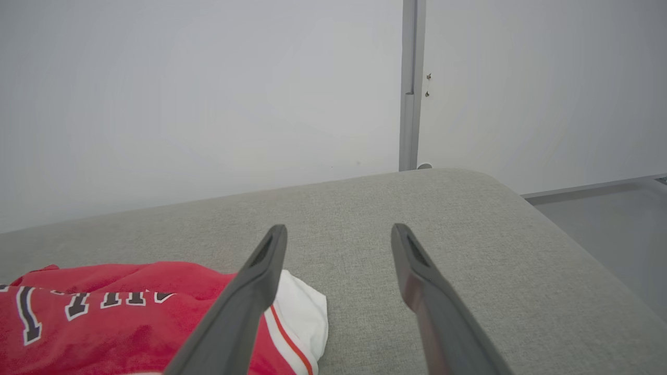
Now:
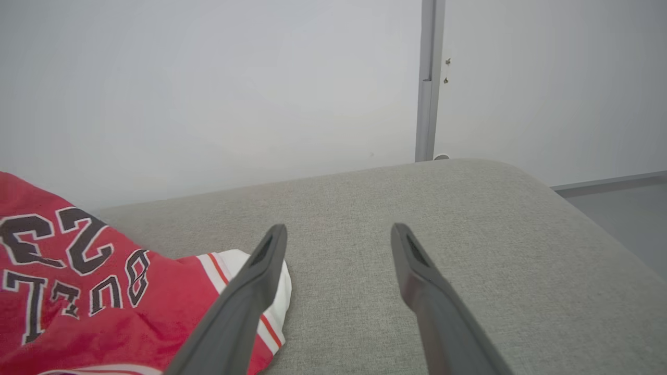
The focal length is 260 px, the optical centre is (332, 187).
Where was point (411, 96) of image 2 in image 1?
[394, 109]
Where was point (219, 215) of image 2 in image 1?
[209, 223]
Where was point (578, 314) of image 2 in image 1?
[535, 311]
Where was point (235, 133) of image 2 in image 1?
[225, 142]
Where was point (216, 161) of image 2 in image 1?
[206, 170]
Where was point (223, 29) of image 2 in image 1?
[215, 44]
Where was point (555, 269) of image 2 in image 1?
[518, 271]
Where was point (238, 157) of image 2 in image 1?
[228, 166]
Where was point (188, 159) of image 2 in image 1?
[179, 167]
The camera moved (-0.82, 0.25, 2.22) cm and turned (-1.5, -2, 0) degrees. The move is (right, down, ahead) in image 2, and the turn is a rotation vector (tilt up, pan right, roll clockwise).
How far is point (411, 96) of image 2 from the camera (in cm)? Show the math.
Match in image 1: (394, 109)
Lens distortion: small
Corrected for the turn = (394, 109) rotated by (1.5, 2, 0) degrees = (404, 101)
Disparity in x = 404 - 411 = -7 px, too small to triangulate
Depth by eye ≈ 54.6 cm
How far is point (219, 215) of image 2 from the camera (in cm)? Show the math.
Match in image 1: (209, 223)
Lens distortion: small
Corrected for the turn = (209, 223) rotated by (1.5, 2, 0) degrees = (220, 216)
Disparity in x = 220 - 219 = 1 px, too small to triangulate
Depth by eye ≈ 36.4 cm
